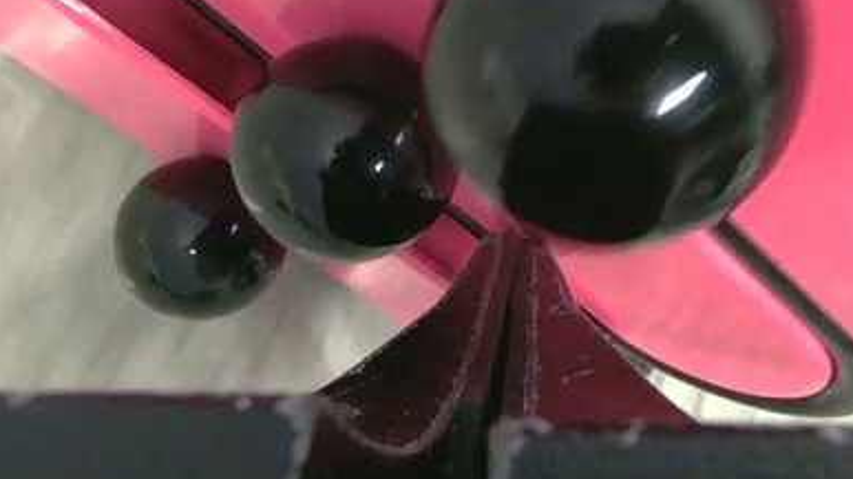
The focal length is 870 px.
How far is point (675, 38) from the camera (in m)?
0.084
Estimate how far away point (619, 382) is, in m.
0.085
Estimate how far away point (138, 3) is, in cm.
14.9
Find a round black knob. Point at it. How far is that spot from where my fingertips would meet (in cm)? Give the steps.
Where the fingertips would meet: at (521, 258), depth ≈ 14.9 cm
Round black knob: at (193, 254), depth ≈ 15.7 cm
Forward = object depth − fingertip depth = 15.7 − 14.9 = 0.8 cm
Right of the fingertips ≈ -6.0 cm
Down from the fingertips ≈ 0.0 cm
Total distance = √(forward² + right² + down²) = √(0.8² + (-6.0)² + 0.0²) = 6.1 cm
